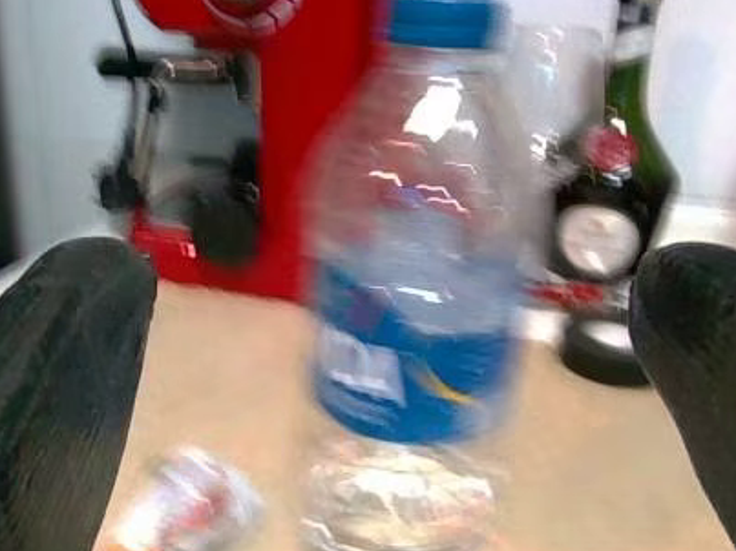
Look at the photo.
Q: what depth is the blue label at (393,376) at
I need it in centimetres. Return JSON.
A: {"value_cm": 19.0}
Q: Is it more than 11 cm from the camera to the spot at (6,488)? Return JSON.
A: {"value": false}
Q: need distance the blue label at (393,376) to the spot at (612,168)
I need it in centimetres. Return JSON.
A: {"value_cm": 41.0}
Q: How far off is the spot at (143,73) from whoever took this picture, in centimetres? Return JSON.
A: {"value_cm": 59.5}
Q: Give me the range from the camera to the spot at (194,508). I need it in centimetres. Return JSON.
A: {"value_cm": 28.3}
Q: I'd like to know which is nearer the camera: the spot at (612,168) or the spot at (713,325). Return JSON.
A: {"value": "spot at (713,325)"}
